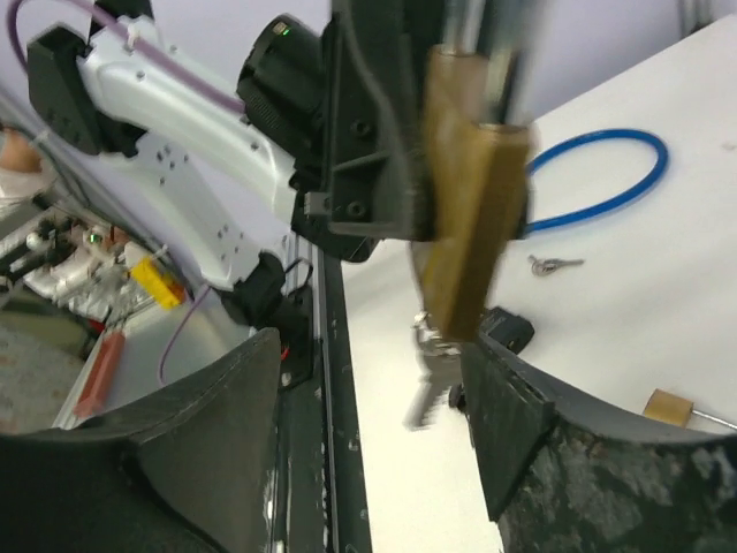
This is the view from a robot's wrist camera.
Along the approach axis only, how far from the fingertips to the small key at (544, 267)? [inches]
10.0in

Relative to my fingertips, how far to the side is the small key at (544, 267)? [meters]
right 0.191m

